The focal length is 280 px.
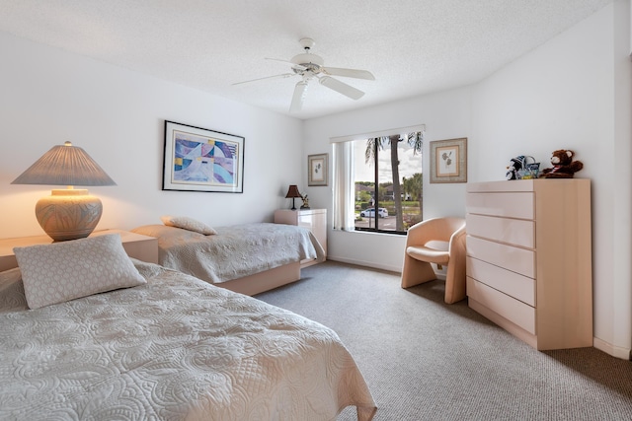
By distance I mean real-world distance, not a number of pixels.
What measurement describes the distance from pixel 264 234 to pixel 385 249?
1940 millimetres

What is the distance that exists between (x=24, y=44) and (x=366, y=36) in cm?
293

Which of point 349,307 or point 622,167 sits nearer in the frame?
point 622,167

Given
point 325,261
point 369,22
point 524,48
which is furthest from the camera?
point 325,261

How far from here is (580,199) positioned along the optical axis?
2.10 meters

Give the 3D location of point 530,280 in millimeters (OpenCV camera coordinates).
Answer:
(1594, 520, 2096)

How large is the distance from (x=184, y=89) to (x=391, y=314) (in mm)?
3532

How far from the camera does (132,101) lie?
10.1ft

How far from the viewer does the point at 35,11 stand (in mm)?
2062

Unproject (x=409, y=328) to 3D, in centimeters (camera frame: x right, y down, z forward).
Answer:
(80, 102, 242)

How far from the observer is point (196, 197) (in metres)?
3.67

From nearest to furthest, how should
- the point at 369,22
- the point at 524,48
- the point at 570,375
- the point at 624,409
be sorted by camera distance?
the point at 624,409, the point at 570,375, the point at 369,22, the point at 524,48

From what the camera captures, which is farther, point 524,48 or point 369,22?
point 524,48

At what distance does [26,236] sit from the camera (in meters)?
2.49

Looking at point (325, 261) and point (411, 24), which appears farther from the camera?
point (325, 261)

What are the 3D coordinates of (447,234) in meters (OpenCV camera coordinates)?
(1.66, 0.30, 3.55)

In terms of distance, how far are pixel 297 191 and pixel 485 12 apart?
328cm

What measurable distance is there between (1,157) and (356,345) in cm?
326

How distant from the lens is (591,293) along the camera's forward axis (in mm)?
2100

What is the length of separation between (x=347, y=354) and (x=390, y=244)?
3.28 m

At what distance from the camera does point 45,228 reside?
2086mm

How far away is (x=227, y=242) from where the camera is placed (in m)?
2.94

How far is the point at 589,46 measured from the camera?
2156 mm
